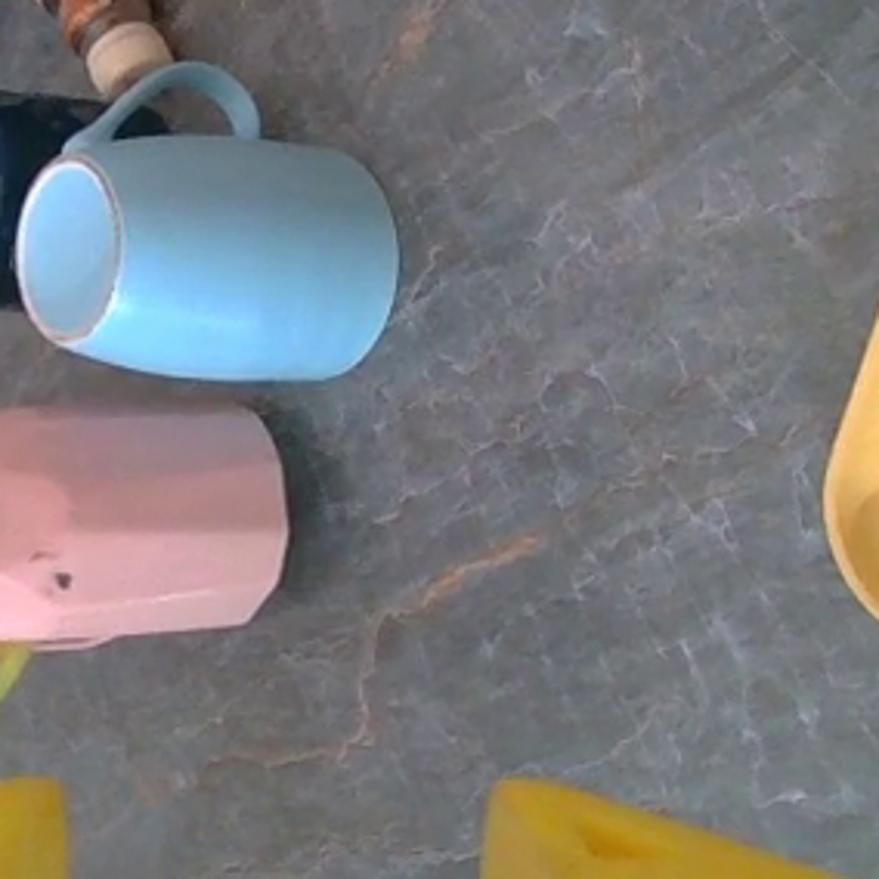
Suppose the photo fades out column by column, beginning on the right. Is the pink mug at 94,530 gone before the middle of the picture?
[A] no
[B] yes
-> A
The light-blue mug at 218,255 gets reached by a sideways scan starting at the image centre if the scan goes which way, left or right?
[A] left
[B] right
-> A
If a curtain were drawn across the photo starting from the right edge, would the pink mug at 94,530 be hidden before the centre is?
[A] yes
[B] no
-> B
